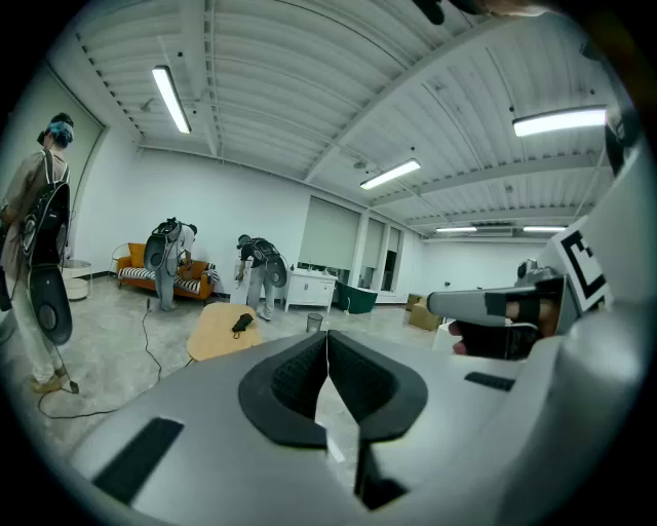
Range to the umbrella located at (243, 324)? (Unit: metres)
About 1.0 m.
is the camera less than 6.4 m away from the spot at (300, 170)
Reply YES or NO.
YES.
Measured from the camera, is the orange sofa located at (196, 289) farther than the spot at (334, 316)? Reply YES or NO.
NO.
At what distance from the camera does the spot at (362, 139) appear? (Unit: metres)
About 1.8 m.
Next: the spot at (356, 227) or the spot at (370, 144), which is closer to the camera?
The spot at (370, 144).
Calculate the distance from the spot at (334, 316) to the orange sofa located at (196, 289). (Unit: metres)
About 2.3 m.
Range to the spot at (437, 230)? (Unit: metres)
About 3.8 m.
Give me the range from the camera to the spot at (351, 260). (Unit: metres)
About 4.0 m.
